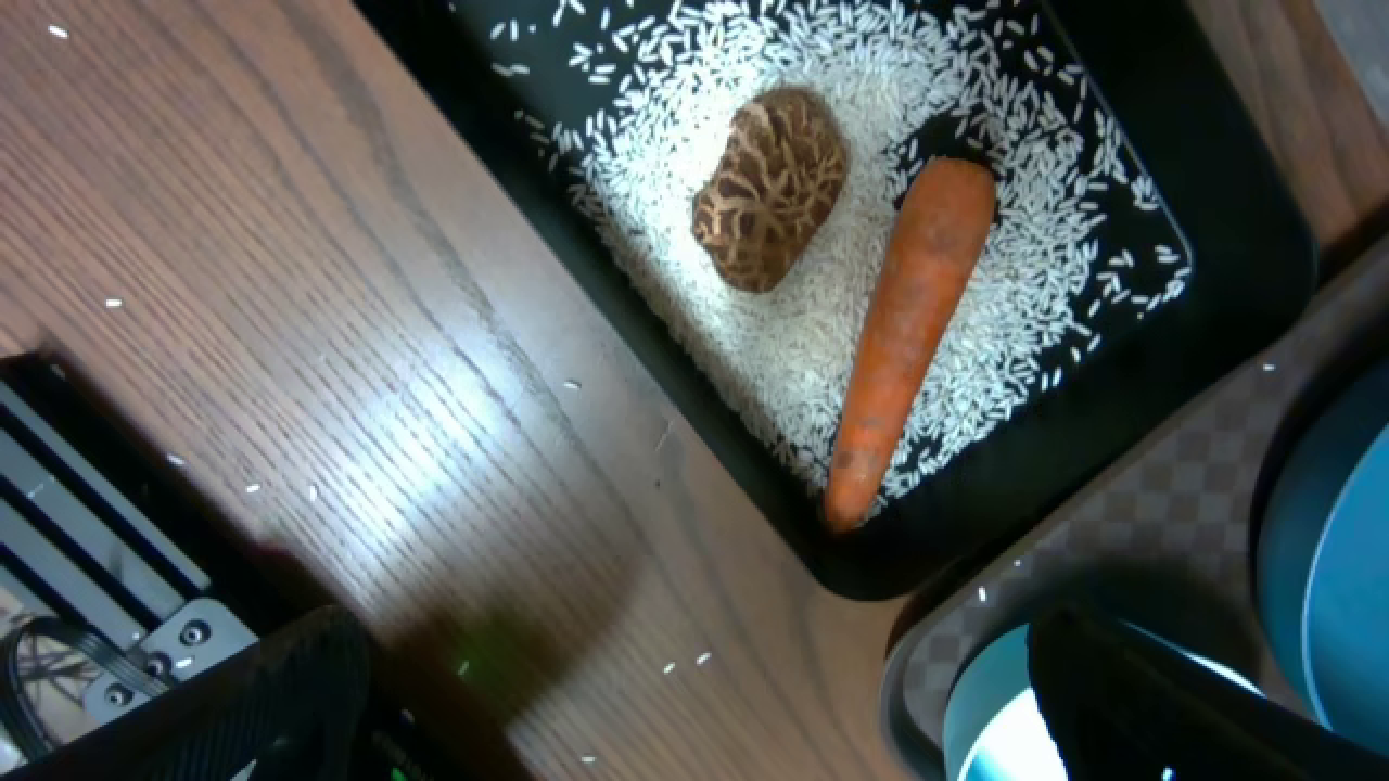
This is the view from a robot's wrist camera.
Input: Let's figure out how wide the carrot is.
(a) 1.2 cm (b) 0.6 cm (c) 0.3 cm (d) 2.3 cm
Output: d
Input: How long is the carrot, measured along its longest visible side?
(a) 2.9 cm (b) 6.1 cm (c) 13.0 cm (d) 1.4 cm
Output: c
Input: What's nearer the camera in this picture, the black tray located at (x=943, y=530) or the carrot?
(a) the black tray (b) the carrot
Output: b
